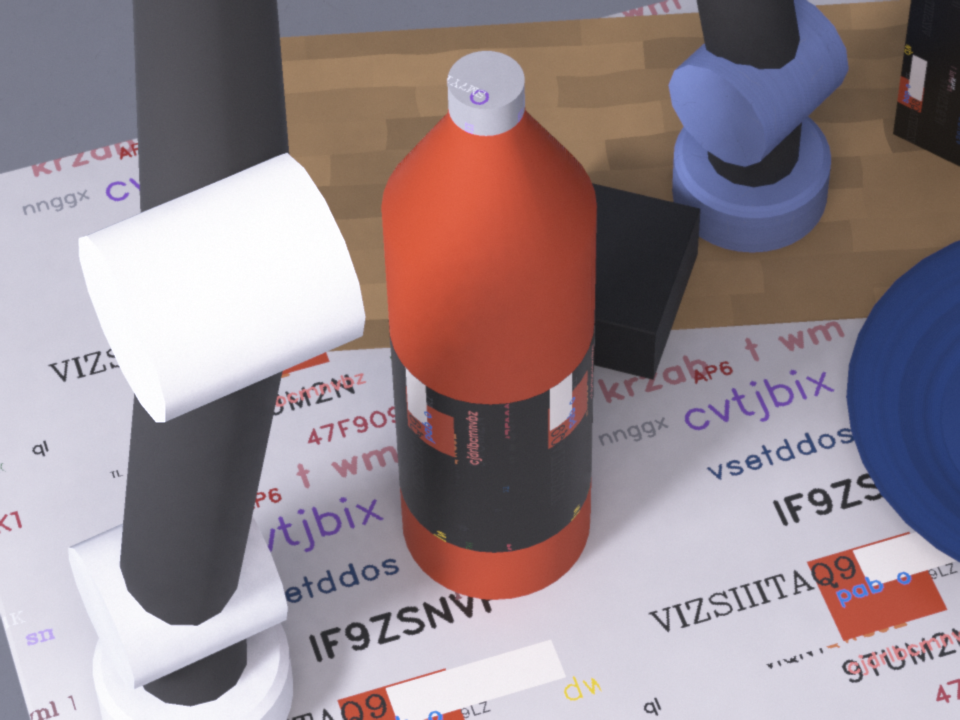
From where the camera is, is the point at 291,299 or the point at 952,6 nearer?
the point at 291,299

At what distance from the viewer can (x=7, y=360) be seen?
61.72 inches

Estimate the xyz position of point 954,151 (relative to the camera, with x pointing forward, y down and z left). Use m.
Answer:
(1.620, -0.104, -0.238)

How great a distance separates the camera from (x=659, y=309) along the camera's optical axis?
60.23 inches

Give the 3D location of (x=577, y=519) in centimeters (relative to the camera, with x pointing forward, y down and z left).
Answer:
(146.6, 7.2, -4.4)

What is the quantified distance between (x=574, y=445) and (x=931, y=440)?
0.663 feet

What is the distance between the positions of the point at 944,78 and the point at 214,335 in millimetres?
653

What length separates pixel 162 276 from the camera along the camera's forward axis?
3.350 ft

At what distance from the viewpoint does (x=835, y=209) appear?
161.2cm

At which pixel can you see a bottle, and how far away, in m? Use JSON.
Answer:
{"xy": [492, 340], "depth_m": 1.321}

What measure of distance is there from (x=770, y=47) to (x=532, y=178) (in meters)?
0.263

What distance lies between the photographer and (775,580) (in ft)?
4.876

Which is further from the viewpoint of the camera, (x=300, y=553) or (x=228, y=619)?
(x=300, y=553)

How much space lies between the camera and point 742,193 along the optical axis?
5.165 ft

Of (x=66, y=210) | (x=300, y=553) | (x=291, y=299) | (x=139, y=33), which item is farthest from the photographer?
(x=66, y=210)

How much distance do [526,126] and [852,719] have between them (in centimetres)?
33.7

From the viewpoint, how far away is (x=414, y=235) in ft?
4.259

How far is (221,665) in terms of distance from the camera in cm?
139.7
